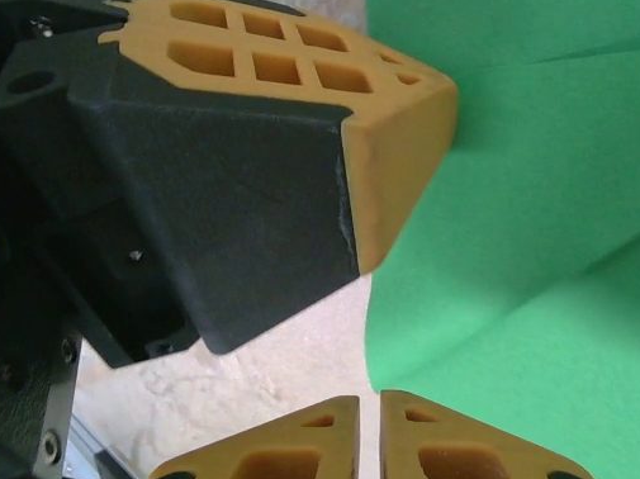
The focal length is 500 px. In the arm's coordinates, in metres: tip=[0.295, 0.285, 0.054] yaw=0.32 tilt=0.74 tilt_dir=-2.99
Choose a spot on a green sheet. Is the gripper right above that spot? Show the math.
Green sheet: pixel (576, 289)
Where the gripper would land: (487, 327)
Offset right in the image ≈ 0.021 m
Offset up in the image ≈ 0.017 m
Image right, in the arm's axes = (cos(yaw), sin(yaw)) = (cos(0.32), sin(0.32)) = (0.949, 0.315)
Image up, in the arm's axes = (-sin(yaw), cos(yaw)) = (-0.315, 0.949)
Move = offset right × image right + offset up × image up = 0.021 × (0.949, 0.315) + 0.017 × (-0.315, 0.949) = (0.015, 0.023) m
Target = tip + move = (0.295, 0.285) + (0.015, 0.023) = (0.310, 0.308) m
Length of the move = √(0.015² + 0.023²) = 0.027 m
Lined up (within 0.02 m)? 0.027 ≥ 0.02, so no
